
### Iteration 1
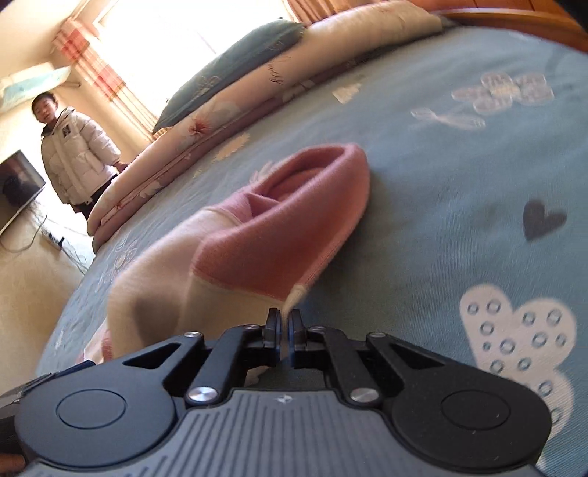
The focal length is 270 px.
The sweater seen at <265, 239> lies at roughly fifteen centimetres from the camera.

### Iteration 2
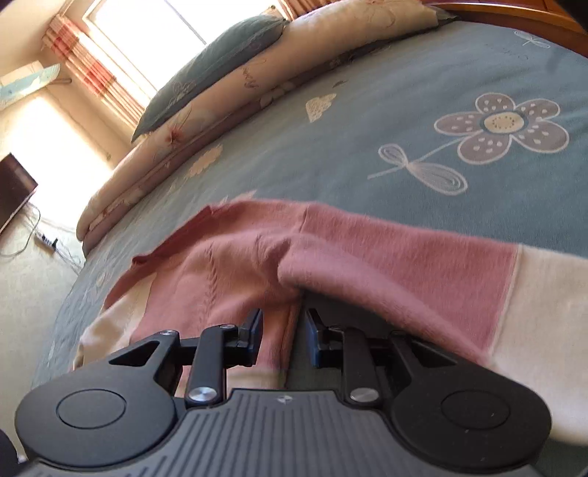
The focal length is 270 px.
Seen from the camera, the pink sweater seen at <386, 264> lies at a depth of eighteen centimetres.

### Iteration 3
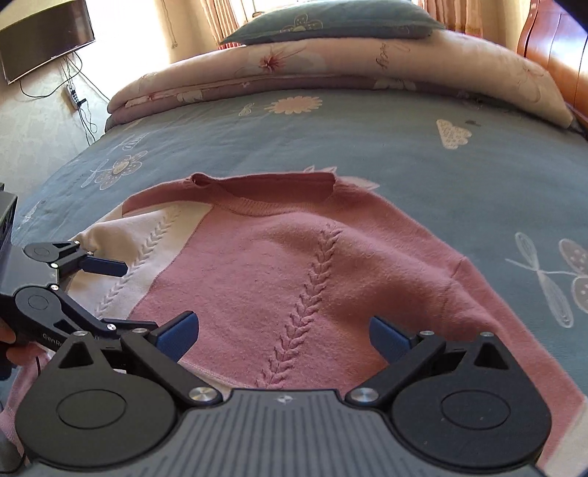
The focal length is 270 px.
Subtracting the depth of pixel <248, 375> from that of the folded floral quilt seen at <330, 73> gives forty-six centimetres.
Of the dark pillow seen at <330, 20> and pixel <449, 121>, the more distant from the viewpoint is the dark pillow seen at <330, 20>.
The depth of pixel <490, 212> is twenty-six centimetres.
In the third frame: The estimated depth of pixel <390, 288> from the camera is nineteen centimetres.
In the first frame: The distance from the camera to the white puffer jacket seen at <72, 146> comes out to one hundred eighteen centimetres.

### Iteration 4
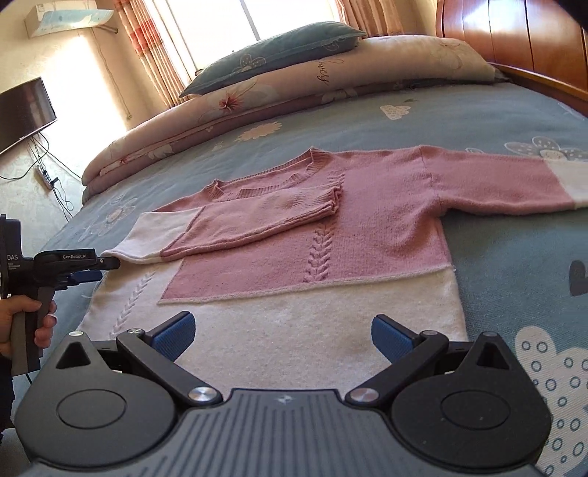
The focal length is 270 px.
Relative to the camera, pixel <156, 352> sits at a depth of seven centimetres.
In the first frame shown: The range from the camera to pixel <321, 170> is thirty-one centimetres.
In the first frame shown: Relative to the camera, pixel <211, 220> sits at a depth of nineteen centimetres.
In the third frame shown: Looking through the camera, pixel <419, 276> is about seventeen centimetres away.
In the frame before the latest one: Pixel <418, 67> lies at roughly fifty-three centimetres from the camera.
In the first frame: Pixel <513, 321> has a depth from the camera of eleven centimetres.
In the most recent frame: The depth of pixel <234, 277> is twenty-six centimetres.
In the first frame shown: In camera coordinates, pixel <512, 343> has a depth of eleven centimetres.
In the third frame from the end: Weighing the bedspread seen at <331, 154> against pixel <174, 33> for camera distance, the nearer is the bedspread seen at <331, 154>.
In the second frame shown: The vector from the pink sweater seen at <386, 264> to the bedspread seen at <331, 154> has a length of twenty-one centimetres.
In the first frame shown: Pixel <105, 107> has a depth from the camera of two hundred seven centimetres.
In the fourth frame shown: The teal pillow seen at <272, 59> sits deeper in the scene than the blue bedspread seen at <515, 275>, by sixty-one centimetres.
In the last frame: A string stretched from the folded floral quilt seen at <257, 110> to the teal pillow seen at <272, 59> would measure twenty centimetres.
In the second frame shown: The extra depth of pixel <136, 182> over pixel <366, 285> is eighty-eight centimetres.
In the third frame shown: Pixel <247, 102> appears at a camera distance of seventy-two centimetres.
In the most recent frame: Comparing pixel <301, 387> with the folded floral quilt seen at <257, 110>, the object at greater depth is the folded floral quilt seen at <257, 110>.
